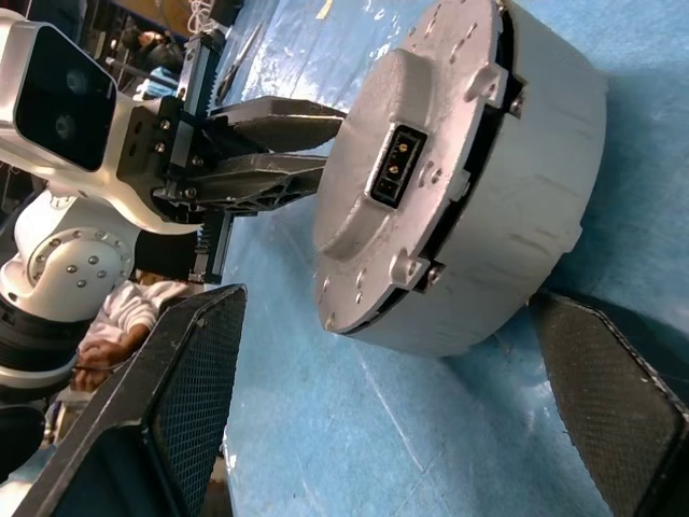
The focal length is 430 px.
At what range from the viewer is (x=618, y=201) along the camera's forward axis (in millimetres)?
93

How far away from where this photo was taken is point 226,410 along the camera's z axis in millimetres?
85

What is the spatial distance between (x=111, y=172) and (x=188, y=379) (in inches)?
5.53

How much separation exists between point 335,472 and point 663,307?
0.117 m

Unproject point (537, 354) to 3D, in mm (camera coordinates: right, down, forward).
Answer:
(47, 22, 99)

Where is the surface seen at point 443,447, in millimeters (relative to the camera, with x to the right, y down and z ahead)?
(28, 51, 115)

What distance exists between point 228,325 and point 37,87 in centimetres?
11.6

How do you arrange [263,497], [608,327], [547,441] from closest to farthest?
[608,327], [547,441], [263,497]

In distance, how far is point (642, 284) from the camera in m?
0.085

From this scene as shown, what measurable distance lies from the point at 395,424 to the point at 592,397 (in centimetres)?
7.0

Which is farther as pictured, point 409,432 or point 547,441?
point 409,432

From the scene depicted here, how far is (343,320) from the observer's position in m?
0.099

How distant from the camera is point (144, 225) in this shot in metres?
0.190

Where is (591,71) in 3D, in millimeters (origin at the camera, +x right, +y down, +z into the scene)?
(49, -37, 82)

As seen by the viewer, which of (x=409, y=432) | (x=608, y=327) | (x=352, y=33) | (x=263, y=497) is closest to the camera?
(x=608, y=327)

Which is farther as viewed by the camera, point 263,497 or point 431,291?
point 263,497

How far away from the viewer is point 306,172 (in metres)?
0.142

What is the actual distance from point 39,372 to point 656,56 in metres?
0.326

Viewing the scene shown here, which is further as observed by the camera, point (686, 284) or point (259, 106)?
point (259, 106)

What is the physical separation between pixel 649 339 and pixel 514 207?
39mm

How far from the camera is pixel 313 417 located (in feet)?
0.574

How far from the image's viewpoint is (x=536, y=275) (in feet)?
0.261

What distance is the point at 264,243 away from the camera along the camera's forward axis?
10.99 inches
